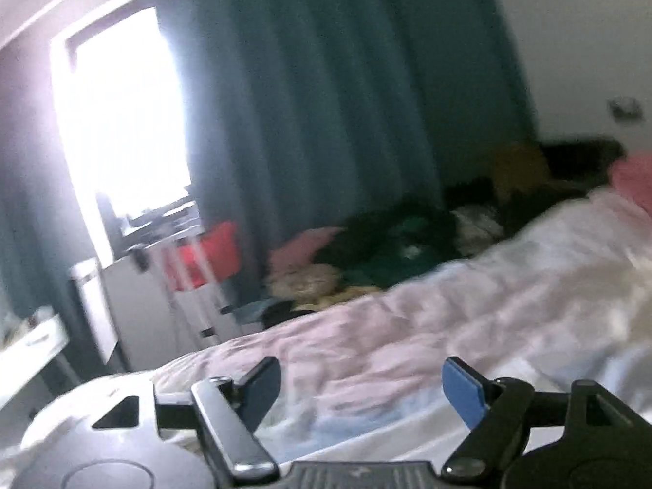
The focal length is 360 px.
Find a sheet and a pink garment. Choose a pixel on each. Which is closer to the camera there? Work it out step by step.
Sheet: at (611, 297), depth ≈ 43.9 cm
Pink garment: at (300, 251), depth ≈ 144.9 cm
Compare the depths: 43.9 < 144.9
Closer to the camera: sheet
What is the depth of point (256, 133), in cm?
143.3
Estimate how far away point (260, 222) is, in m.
1.539
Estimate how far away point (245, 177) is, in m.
1.480
